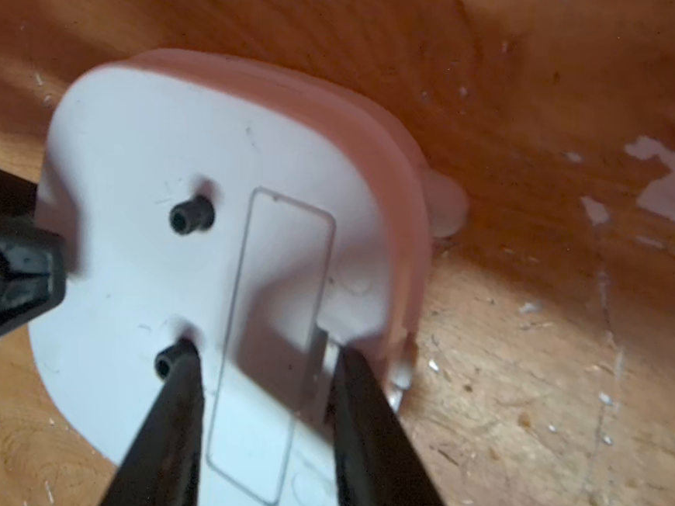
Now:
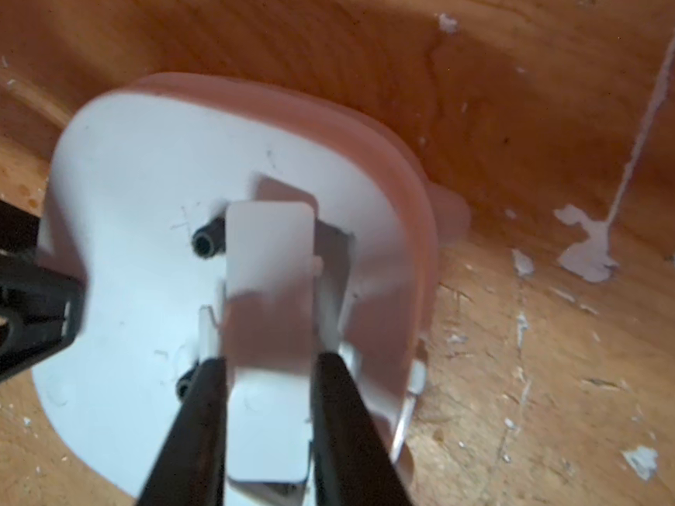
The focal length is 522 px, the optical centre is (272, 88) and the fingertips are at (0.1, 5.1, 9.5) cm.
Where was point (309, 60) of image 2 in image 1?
[333, 25]
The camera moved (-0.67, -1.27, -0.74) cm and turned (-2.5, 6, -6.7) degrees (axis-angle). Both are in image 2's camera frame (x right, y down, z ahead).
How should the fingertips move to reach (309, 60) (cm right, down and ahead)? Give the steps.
In image 1: (333, 25)
Lens distortion: small
Corrected for the turn = (333, 25) rotated by (2.5, -6, 6.7) degrees = (287, 7)
Parallax in y = 7 − 60 = -53 px
Pixels from centre = 7 − 88 = -81 px
Depth = (focal length × move down − pixels from centre × move ahead) ÷ parallax = (522 × (-1.27) − (-81) × (-0.74)) ÷ (-53) = (-662.94 − 59.94) ÷ (-53) = -722.88 ÷ (-53) = 13.6 cm
Right of the camera = (x − centre x) × depth ÷ focal length = (309 − 272) × 13.6 ÷ 522 = 1.0 cm
Down from the camera = (y − centre y) × depth ÷ focal length = (60 − 88) × 13.6 ÷ 522 = -0.7 cm
From the fingertips = (right, down, depth) − fingertips = (1.0, -0.7, 13.6) − (0.1, 5.1, 9.5) = (0.9, -5.8, 4.1) cm
Between the fingers? no
